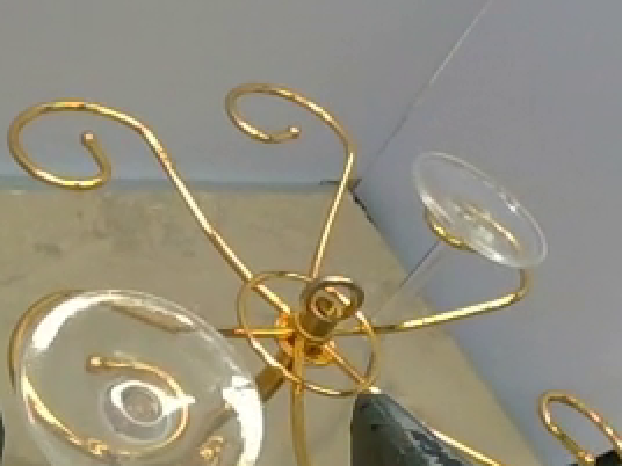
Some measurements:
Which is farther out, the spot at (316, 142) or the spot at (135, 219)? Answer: The spot at (316, 142).
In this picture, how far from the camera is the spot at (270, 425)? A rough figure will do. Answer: 730 mm.
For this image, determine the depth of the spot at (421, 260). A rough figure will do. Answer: 975 mm.
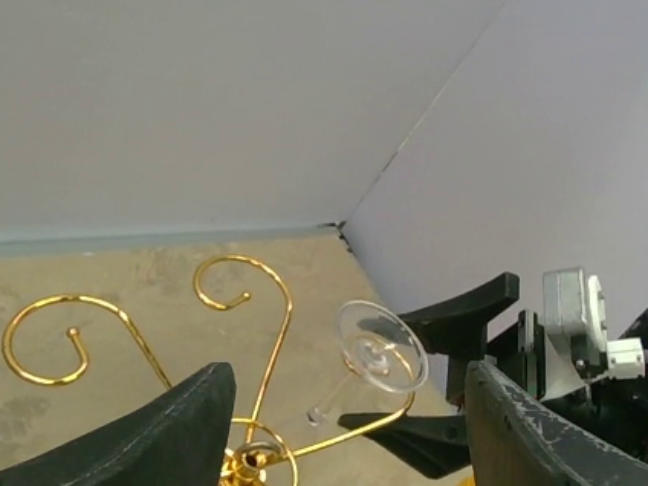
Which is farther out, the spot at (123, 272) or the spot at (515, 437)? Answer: The spot at (123, 272).
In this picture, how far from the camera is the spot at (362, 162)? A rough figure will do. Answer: 947 mm.
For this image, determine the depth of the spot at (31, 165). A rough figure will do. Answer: 656 mm.
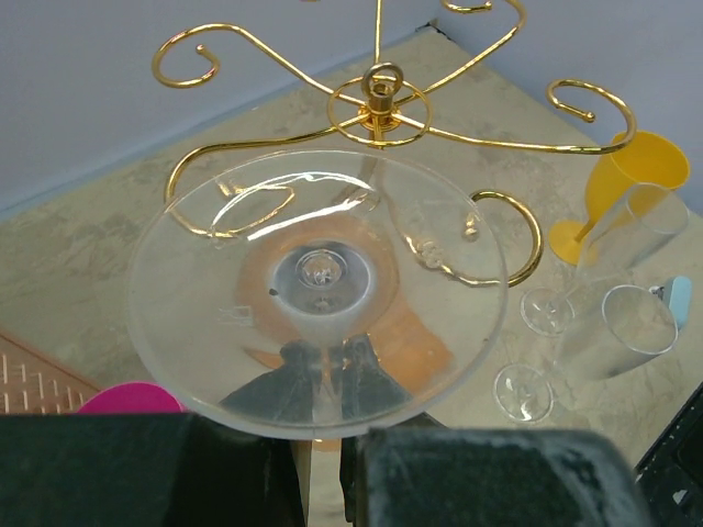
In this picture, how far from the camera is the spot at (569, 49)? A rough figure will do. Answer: 692 mm.
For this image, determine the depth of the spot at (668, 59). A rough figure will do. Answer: 597 mm.
